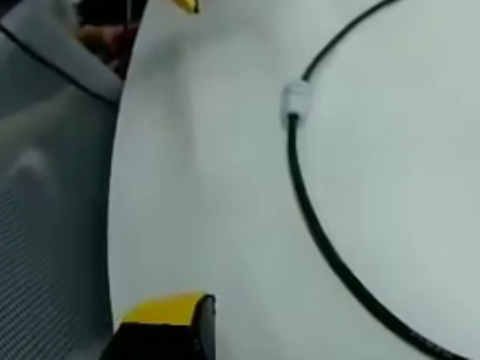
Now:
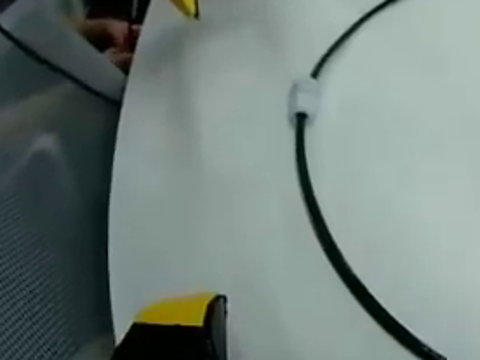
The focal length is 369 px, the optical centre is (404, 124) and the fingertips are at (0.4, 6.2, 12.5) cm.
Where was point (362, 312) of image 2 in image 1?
[357, 305]
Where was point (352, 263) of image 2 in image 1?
[346, 259]
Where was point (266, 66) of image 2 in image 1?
[259, 70]
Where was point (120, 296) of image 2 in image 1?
[118, 297]
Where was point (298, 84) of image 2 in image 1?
[289, 86]
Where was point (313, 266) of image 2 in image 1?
[307, 264]
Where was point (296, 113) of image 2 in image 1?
[288, 114]
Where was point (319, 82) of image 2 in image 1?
[310, 84]
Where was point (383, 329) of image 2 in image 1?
[379, 321]
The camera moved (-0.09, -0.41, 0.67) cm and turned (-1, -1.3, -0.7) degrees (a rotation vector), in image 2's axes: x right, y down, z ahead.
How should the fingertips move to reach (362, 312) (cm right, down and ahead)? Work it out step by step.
Match in image 1: (357, 305)
Lens distortion: too large to triangulate
Depth ~ 16.1 cm
Right of the camera ~ -2.0 cm
Down from the camera ~ 9.1 cm
From the fingertips = (right, down, depth) - fingertips = (-2.0, 9.1, 16.1) - (0.4, 6.2, 12.5) = (-2.4, 2.9, 3.6) cm
If I closed now, would that point be between the fingertips? no
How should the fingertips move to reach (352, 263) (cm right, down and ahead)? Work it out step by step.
Match in image 1: (346, 259)
Lens distortion: too large to triangulate
Depth ~ 18.0 cm
Right of the camera ~ -2.7 cm
Down from the camera ~ 7.2 cm
From the fingertips = (right, down, depth) - fingertips = (-2.7, 7.2, 18.0) - (0.4, 6.2, 12.5) = (-3.1, 1.0, 5.5) cm
If I closed now, would that point be between the fingertips? no
